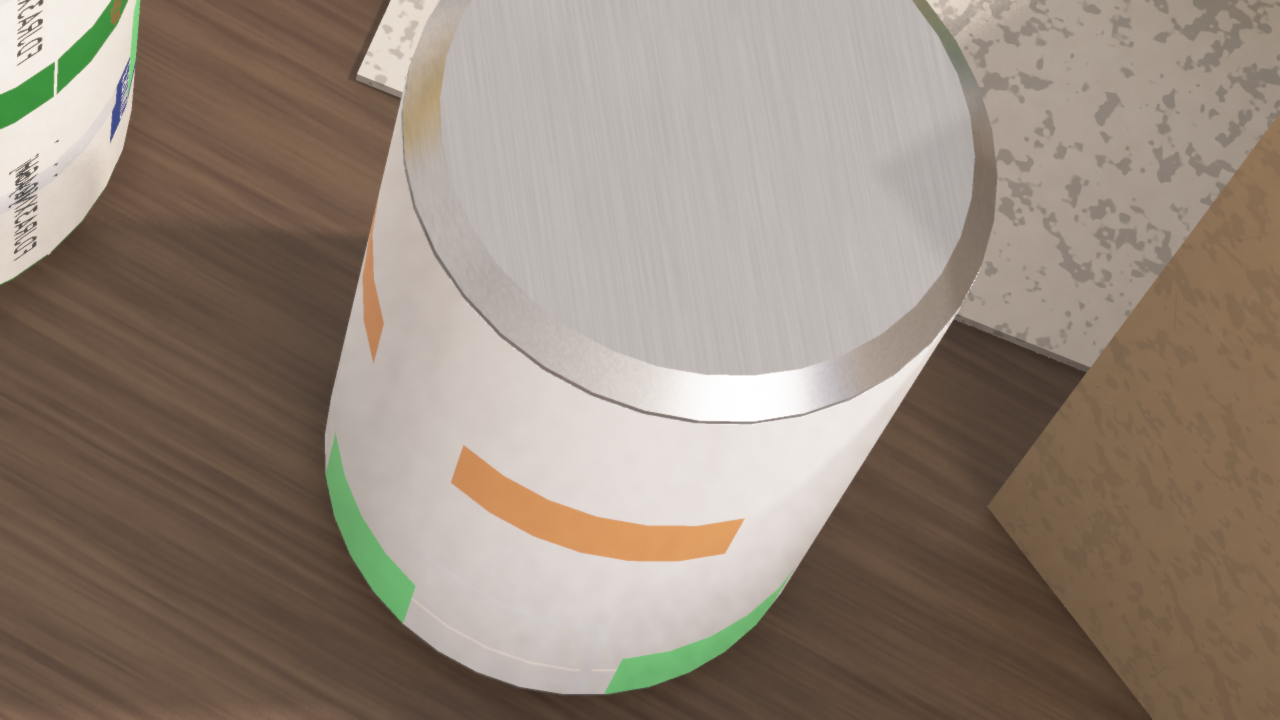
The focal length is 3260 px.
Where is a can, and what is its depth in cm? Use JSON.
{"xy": [643, 316], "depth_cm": 38.2}
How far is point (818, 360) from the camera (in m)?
0.384
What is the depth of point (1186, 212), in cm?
52.9
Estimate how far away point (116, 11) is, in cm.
44.4
